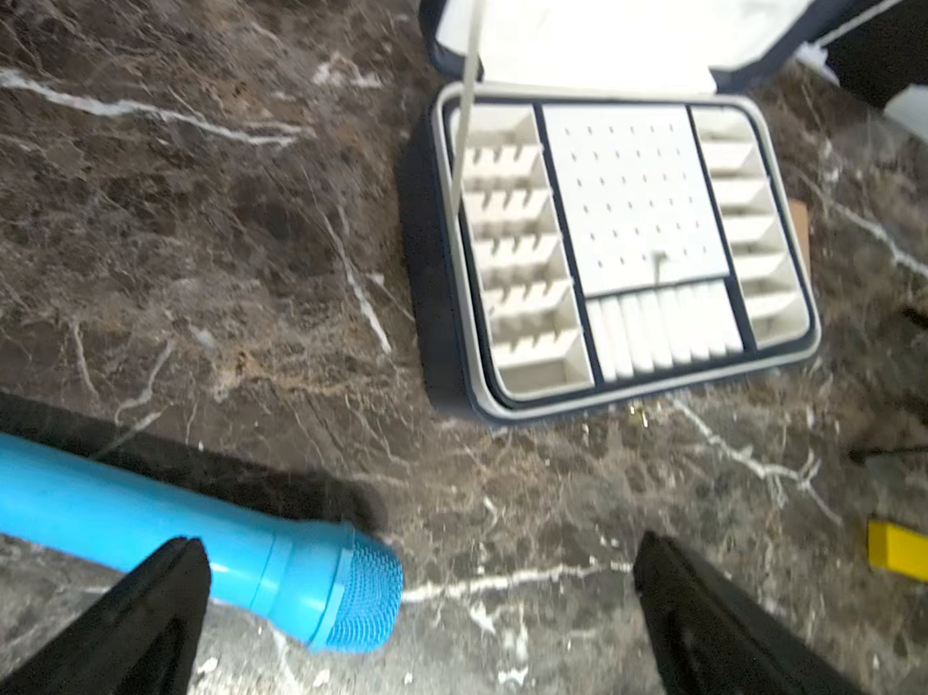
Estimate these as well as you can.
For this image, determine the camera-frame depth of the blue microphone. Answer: 0.193 m.
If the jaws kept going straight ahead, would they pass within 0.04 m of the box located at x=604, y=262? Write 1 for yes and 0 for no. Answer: 0
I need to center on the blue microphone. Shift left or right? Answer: Left.
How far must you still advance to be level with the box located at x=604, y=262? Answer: 0.159 m.
